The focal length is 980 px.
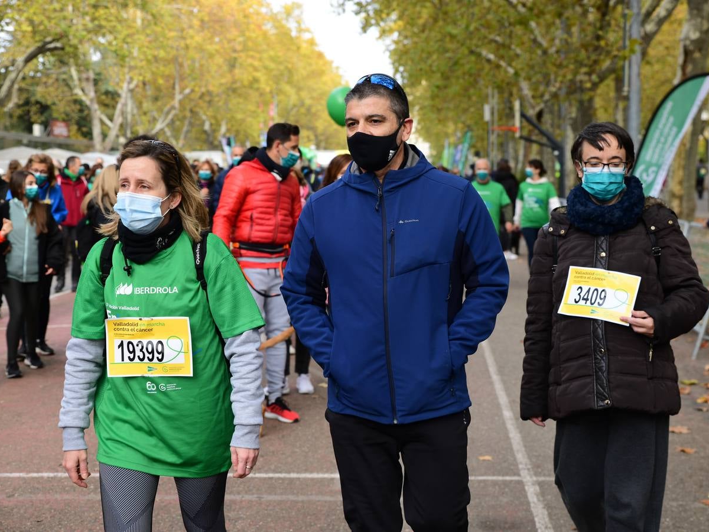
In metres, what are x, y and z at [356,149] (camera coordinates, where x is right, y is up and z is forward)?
(0.01, 0.39, 3.28)

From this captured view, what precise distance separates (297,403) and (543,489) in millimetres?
2754

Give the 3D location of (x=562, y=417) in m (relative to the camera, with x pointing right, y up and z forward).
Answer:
(0.80, -0.58, 3.75)

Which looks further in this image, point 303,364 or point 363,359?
point 303,364

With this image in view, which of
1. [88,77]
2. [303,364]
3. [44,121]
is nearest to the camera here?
[303,364]

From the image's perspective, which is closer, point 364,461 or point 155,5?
point 364,461

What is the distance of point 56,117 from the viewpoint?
61.4 metres

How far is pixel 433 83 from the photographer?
3666 cm

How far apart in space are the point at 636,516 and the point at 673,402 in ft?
1.47

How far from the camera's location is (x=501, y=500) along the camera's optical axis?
543 cm

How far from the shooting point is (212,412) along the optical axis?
3361 millimetres

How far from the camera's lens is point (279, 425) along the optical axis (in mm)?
7139

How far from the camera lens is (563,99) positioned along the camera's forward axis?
24.4 m

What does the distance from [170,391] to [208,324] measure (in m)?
0.26

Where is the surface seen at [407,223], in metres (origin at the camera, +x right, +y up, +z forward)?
(0.18, 0.14, 3.25)

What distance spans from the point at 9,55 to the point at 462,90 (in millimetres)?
18765

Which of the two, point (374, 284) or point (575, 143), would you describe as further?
point (575, 143)

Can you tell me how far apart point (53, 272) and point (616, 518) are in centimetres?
696

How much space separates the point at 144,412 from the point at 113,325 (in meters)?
0.32

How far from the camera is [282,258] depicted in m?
7.31

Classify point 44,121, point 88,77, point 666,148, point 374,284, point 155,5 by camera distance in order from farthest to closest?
point 44,121, point 88,77, point 155,5, point 666,148, point 374,284

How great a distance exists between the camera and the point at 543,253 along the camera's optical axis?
3943 mm

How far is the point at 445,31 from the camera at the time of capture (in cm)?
2654
